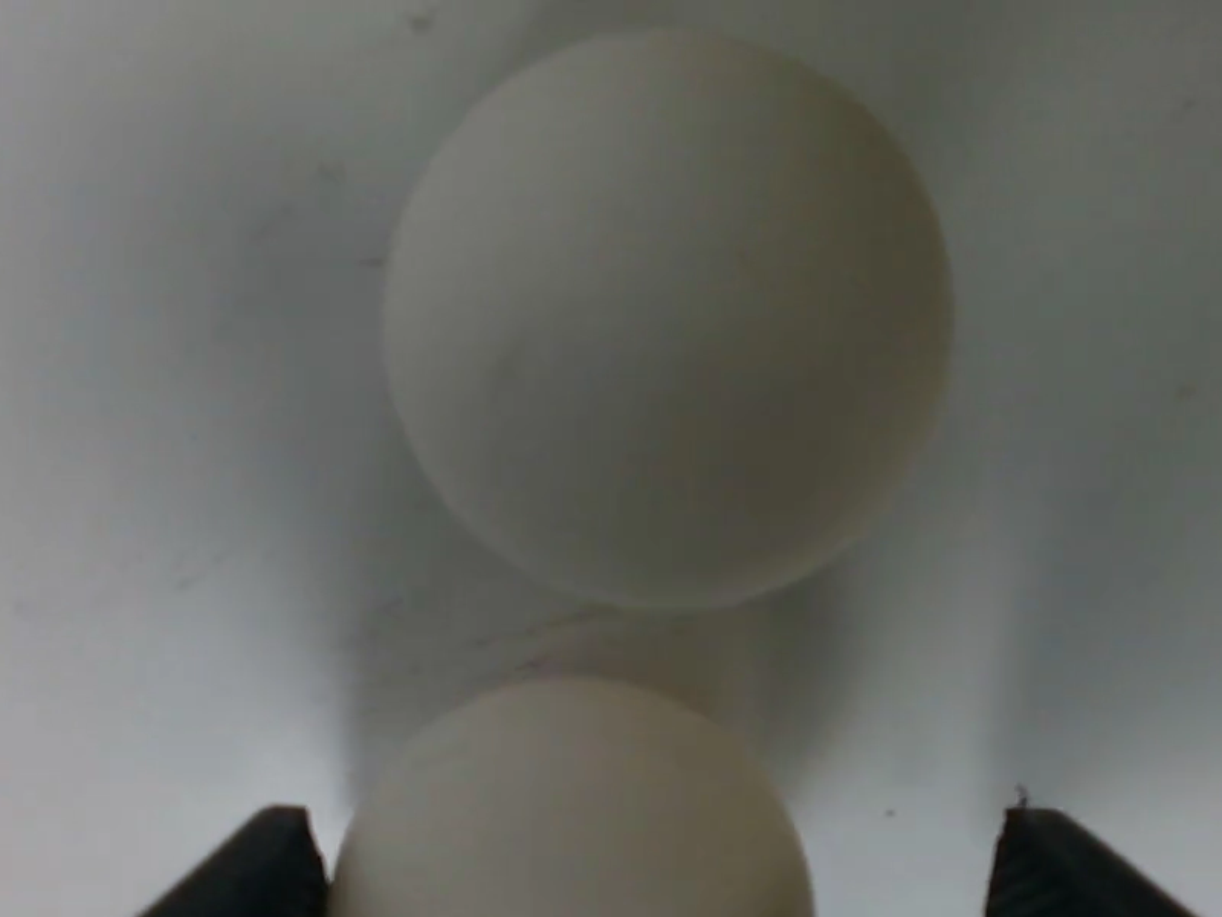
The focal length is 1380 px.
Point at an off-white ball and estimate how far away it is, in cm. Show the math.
Pixel: (570, 902)
Opposite edges: (333, 887), (810, 887)
Apparent size = 810 - 333 = 477 px
Physical size ≈ 3.8 cm
Distance = focal length × physical size / apparent size = 1380 × 3.8 / 477 = 11.0 cm
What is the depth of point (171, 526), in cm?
12.6
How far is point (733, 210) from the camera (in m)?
0.085
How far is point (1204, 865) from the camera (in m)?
0.134
